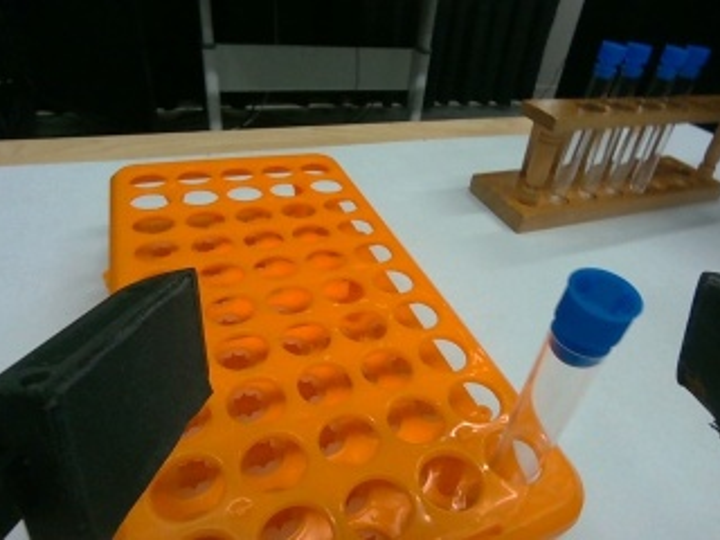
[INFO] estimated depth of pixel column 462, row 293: 28.7 cm
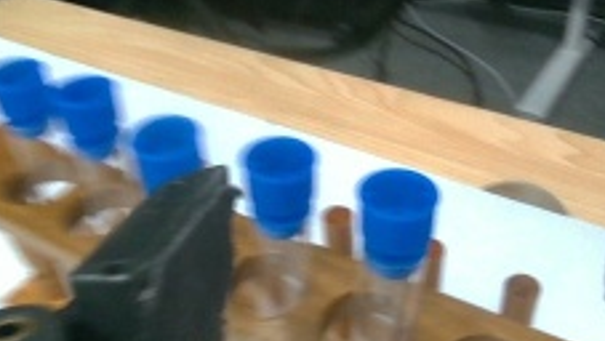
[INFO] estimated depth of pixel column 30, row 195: 19.3 cm
